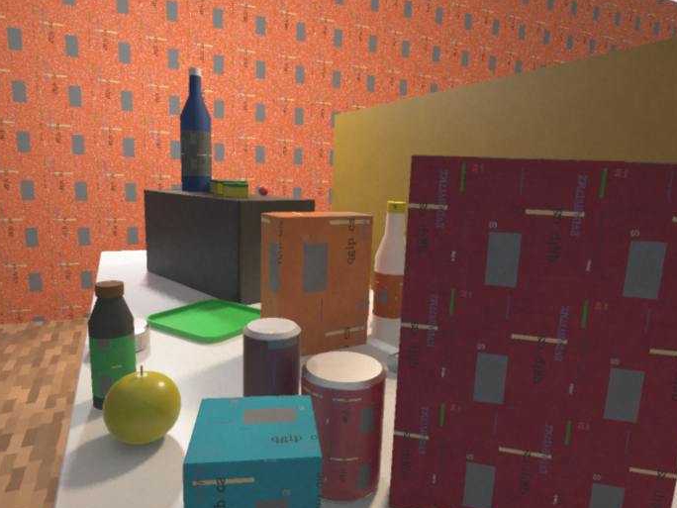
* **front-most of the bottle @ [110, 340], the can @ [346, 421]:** The can.
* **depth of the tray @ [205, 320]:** 85 cm.
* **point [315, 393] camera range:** 38 cm.
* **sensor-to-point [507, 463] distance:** 36 cm.
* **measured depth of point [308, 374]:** 39 cm.
